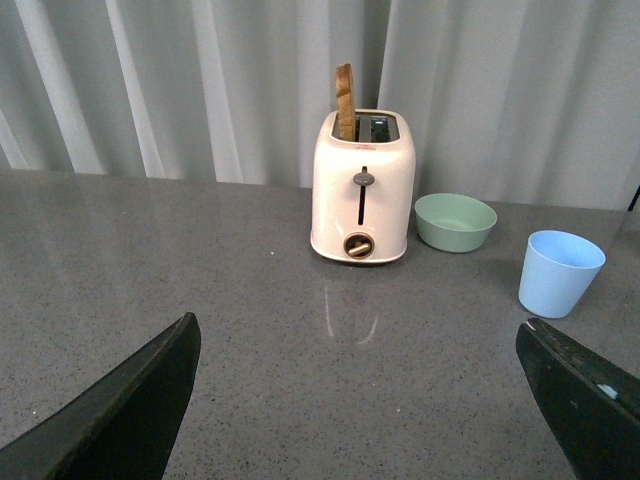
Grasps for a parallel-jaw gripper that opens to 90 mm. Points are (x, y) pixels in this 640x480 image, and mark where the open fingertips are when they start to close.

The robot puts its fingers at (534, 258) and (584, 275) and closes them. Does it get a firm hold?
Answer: No

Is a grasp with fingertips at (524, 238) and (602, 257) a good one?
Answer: No

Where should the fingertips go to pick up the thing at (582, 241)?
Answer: [[517, 256], [601, 283]]

